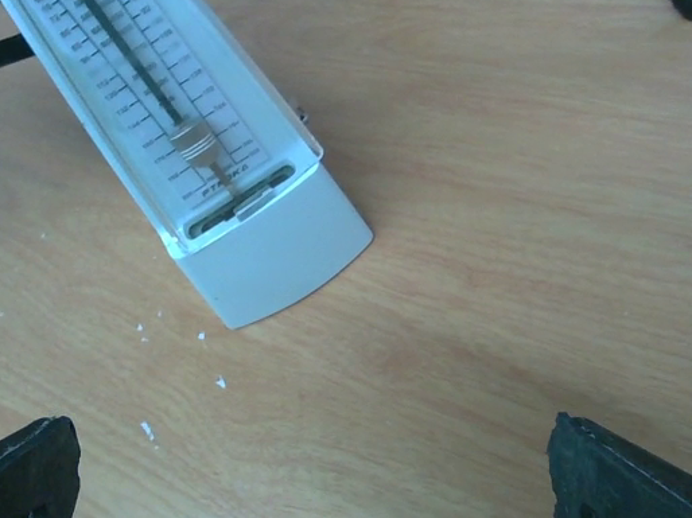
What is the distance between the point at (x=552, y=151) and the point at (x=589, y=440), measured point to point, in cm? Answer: 22.5 cm
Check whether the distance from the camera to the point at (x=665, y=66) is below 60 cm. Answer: yes
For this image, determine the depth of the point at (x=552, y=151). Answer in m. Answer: 0.281 m
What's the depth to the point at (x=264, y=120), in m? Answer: 0.224 m
